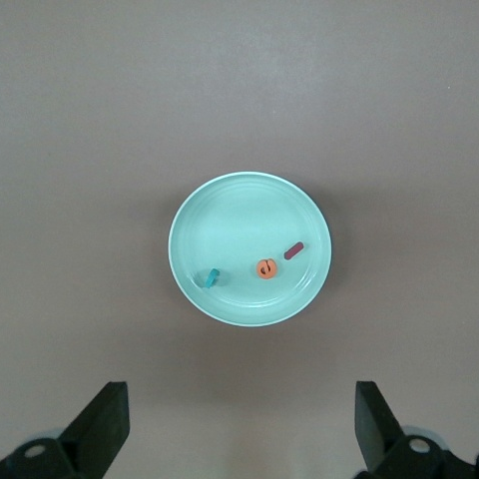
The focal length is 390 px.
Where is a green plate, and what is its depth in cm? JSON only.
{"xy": [242, 219], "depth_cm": 47.9}
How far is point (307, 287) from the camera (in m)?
0.493
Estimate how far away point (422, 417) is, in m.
0.570
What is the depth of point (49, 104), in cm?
44.4
